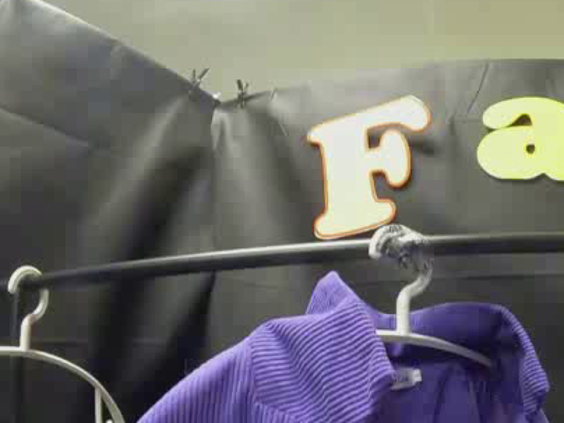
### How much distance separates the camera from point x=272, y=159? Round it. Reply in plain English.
It's roughly 40 in from the lens.

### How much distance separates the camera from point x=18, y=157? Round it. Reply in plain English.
It's roughly 23 in from the lens.

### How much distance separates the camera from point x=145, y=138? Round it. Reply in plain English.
It's roughly 35 in from the lens.

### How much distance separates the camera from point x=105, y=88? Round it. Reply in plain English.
It's roughly 32 in from the lens.

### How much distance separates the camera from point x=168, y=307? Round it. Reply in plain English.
It's roughly 31 in from the lens.

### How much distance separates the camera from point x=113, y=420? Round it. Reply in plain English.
It's roughly 18 in from the lens.

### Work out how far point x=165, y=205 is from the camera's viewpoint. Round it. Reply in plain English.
Approximately 35 in.

